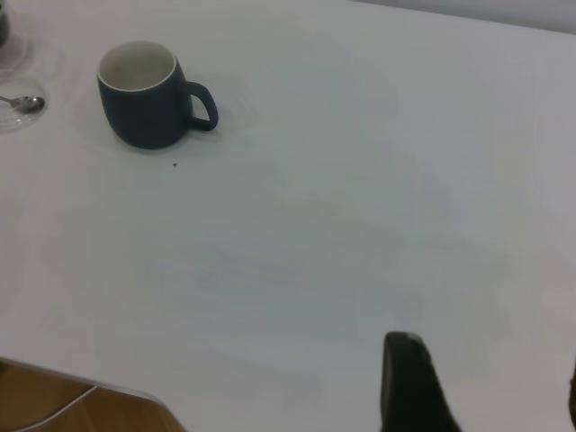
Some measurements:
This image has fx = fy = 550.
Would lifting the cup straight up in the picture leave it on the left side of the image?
Yes.
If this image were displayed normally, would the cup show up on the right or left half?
Left.
